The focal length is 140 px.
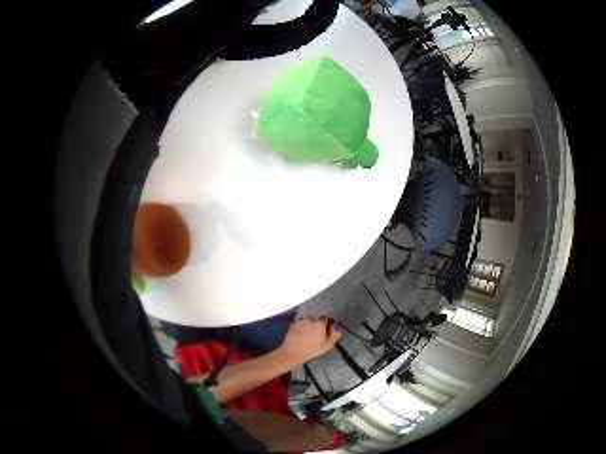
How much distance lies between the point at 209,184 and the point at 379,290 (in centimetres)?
221.1

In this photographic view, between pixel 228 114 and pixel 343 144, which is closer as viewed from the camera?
pixel 343 144

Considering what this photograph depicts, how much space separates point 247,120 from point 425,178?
87.5 cm

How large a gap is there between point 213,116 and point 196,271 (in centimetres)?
26.9

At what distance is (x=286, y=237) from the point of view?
0.787 ft

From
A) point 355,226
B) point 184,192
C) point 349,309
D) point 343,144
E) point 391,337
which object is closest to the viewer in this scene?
point 343,144

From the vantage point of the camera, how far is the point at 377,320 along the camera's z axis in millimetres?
1866

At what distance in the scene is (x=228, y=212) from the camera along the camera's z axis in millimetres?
206

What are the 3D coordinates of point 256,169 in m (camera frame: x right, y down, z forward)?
(-0.082, -0.079, 0.216)

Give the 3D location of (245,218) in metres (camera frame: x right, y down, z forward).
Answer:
(-0.099, 0.000, 0.216)

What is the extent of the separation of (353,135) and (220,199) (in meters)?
0.20

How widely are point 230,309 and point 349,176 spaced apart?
34.3 centimetres

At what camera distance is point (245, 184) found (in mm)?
212

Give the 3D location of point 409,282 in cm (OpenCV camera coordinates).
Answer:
(182.4, 115.2, 205.9)

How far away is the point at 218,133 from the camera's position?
190 millimetres

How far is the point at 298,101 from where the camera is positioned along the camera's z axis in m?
0.09

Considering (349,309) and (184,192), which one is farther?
(349,309)

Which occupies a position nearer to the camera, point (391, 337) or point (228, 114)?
point (228, 114)

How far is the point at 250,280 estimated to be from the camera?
224mm

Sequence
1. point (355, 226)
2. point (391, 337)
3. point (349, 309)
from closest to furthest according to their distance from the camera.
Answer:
point (355, 226) < point (391, 337) < point (349, 309)

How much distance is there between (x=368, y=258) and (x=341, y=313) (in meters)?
0.77

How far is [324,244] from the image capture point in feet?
0.87

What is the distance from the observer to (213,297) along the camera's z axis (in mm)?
205
